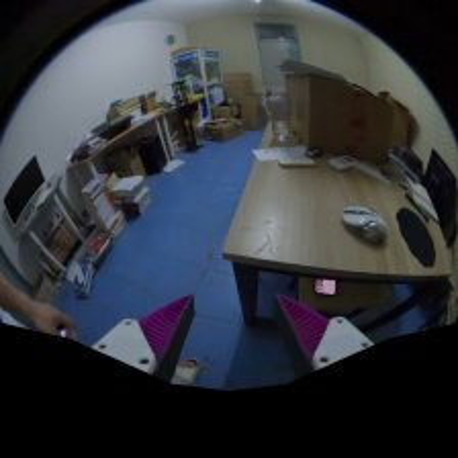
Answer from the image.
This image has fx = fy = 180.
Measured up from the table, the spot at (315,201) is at 0.0 centimeters.
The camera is 25.7 centimeters above the table.
